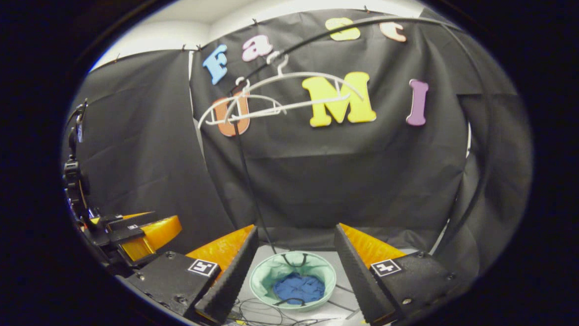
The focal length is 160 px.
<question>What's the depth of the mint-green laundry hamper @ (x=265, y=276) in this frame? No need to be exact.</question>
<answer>About 52 cm.</answer>
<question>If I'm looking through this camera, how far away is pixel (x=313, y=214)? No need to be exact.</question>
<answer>That's 102 cm.</answer>
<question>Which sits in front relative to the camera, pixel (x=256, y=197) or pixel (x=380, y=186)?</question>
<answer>Pixel (x=380, y=186), it seems.</answer>
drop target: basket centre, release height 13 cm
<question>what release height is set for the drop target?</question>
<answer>The release height is set to 13 cm.</answer>
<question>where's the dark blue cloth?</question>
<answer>It's inside the pale green basket between the gripper jaws.</answer>
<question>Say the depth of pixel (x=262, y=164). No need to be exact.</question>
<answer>Somewhere near 97 cm.</answer>
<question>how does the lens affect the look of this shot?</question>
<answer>It's a fisheye view, with curved lines and a black border around the round image.</answer>
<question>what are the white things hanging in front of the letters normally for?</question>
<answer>Hanging up clothes</answer>
